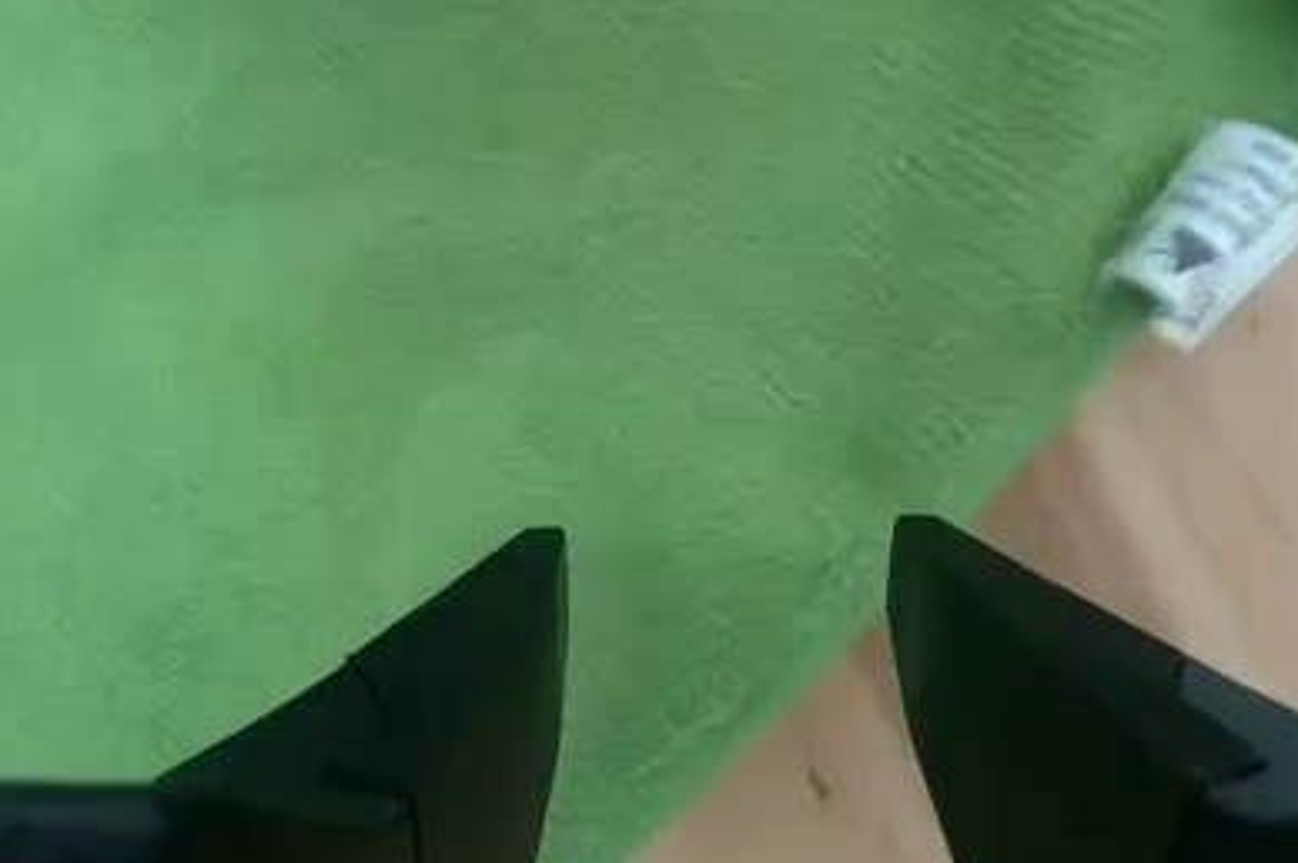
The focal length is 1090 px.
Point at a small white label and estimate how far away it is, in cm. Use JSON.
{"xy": [1216, 225], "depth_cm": 12.4}
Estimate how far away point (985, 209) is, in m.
0.134
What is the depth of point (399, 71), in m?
0.150
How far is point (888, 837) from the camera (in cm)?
13.2
